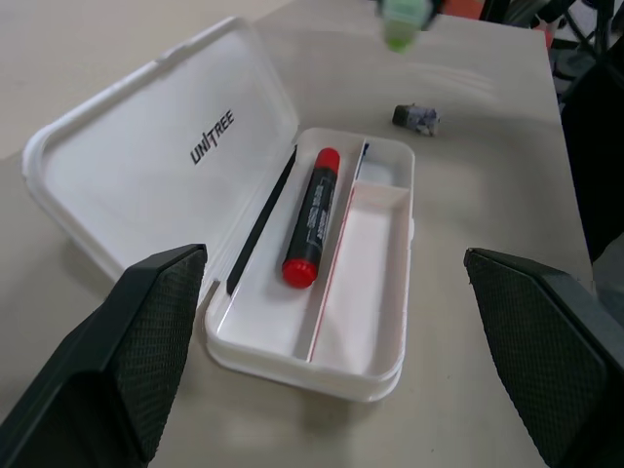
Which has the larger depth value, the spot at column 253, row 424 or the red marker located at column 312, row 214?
the red marker located at column 312, row 214
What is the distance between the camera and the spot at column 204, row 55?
21.2 centimeters
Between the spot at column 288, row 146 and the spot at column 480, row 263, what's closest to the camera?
the spot at column 480, row 263
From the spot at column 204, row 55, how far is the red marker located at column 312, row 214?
10.7 centimeters
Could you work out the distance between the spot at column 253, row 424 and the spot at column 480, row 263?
11.1 centimeters
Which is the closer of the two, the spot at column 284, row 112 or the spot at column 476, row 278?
the spot at column 476, row 278
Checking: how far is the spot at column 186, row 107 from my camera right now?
19.3 centimeters
